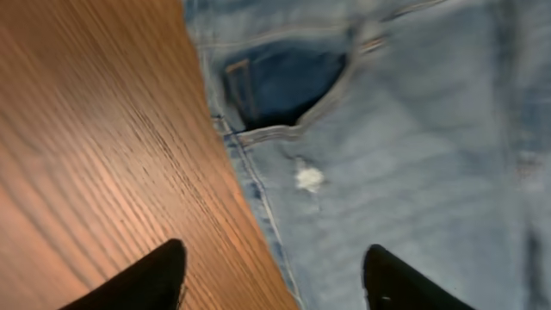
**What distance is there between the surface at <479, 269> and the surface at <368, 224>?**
Approx. 13.1 centimetres

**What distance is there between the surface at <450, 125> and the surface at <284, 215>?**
Approx. 14.5 centimetres

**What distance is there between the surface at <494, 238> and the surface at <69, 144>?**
Approx. 35.4 centimetres

